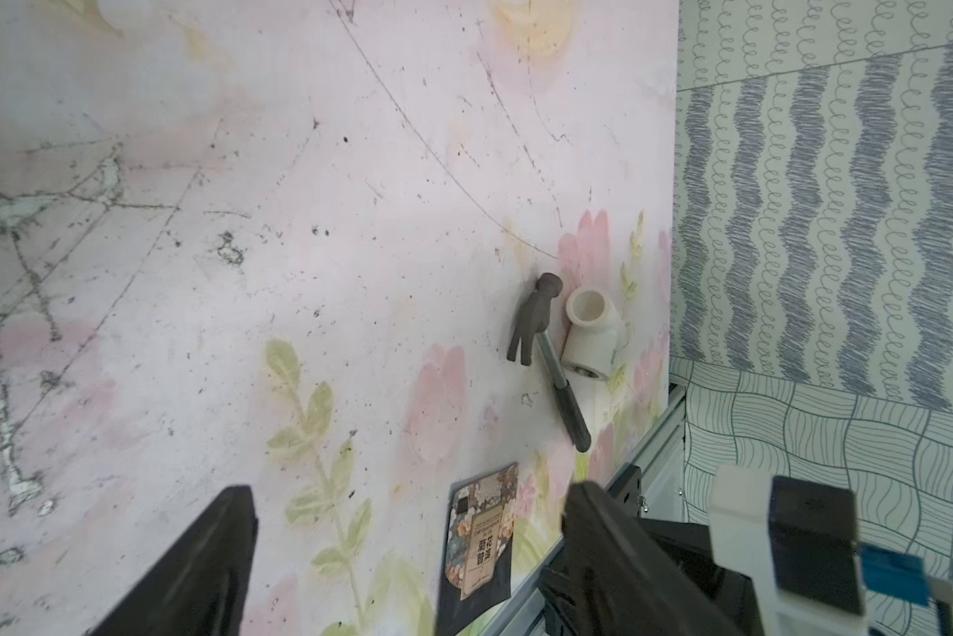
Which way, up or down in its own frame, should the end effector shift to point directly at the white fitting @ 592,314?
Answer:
down
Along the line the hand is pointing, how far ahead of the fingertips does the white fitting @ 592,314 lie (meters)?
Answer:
0.239
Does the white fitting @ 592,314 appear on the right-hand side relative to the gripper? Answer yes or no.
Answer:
Yes
